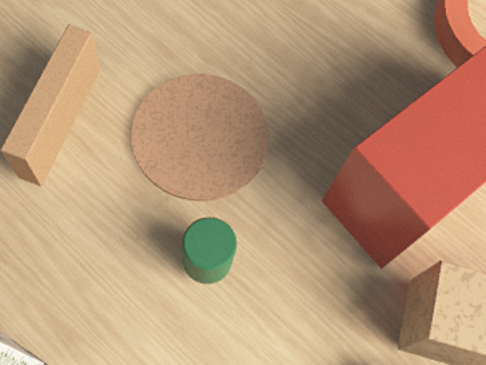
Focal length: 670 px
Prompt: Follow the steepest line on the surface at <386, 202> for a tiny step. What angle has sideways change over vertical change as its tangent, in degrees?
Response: 0 deg

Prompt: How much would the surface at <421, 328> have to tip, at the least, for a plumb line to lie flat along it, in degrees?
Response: 0 deg

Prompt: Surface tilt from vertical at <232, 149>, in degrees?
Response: 90 deg

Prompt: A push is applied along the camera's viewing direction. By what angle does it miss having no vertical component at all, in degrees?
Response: 69 deg

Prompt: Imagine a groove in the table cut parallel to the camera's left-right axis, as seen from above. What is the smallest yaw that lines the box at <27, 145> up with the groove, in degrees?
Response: 70 deg

